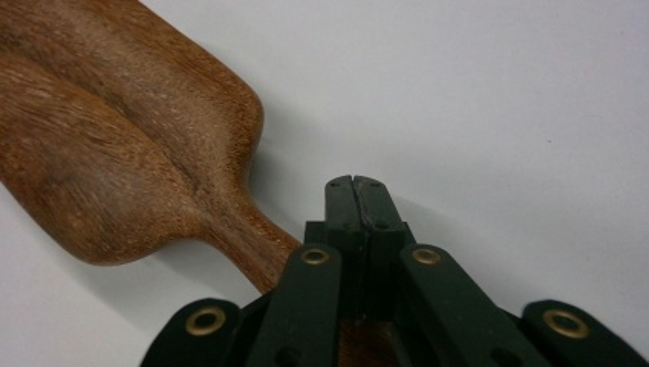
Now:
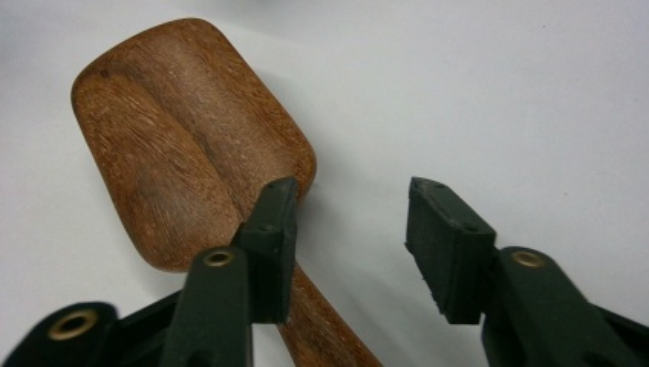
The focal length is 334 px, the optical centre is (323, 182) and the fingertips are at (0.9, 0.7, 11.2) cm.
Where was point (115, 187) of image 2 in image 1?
[17, 182]
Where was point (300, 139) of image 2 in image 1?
[237, 82]
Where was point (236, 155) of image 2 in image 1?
[165, 110]
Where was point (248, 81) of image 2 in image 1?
[161, 30]
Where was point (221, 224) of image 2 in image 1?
[164, 191]
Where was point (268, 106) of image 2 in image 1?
[191, 52]
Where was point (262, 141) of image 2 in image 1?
[193, 90]
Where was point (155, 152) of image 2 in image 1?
[59, 128]
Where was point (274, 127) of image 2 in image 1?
[204, 74]
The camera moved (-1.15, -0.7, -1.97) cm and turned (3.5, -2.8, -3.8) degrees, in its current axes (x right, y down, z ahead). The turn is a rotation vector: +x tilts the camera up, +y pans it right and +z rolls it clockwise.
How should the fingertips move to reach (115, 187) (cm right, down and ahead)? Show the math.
Match in image 1: (17, 182)
Lens distortion: small
With the camera's turn undone = (17, 182) rotated by (-3.5, 2.8, 3.8) degrees = (46, 183)
Disparity in x = 46 - 115 = -69 px
Pixels from centre = 46 - 323 = -277 px
Depth = (focal length * move right - pixels from centre * move ahead) / disparity = (334 * (-1.15) - (-277) * (-1.97)) / (-69) = (-384.1 - 545.69) / (-69) = -929.79 / (-69) = 13.5 cm
Right of the camera = (x - centre x) * depth / focal length = (115 - 323) * 13.5 / 334 = -8.4 cm
Down from the camera = (y - centre y) * depth / focal length = (187 - 182) * 13.5 / 334 = 0.2 cm
Offset = (right, down, depth) - fingertips = (-8.4, 0.2, 13.5) - (0.9, 0.7, 11.2) = (-9.3, -0.5, 2.3) cm
Between the fingers? no
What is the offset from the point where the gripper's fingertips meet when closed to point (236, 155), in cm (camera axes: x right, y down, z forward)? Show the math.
Match in image 1: (165, 110)
Lens distortion: small
With the camera's turn undone = (165, 110) rotated by (-3.5, 2.8, 3.8) degrees = (191, 123)
Disparity in x = 191 - 236 = -45 px
Pixels from centre = 191 - 323 = -132 px
Depth = (focal length * move right - pixels from centre * move ahead) / disparity = (334 * (-1.15) - (-132) * (-1.97)) / (-45) = (-384.1 - 260.04) / (-45) = -644.14 / (-45) = 14.3 cm
Right of the camera = (x - centre x) * depth / focal length = (236 - 323) * 14.3 / 334 = -3.7 cm
Down from the camera = (y - centre y) * depth / focal length = (155 - 182) * 14.3 / 334 = -1.2 cm
Offset = (right, down, depth) - fingertips = (-3.7, -1.2, 14.3) - (0.9, 0.7, 11.2) = (-4.6, -1.9, 3.1) cm
Between the fingers? no
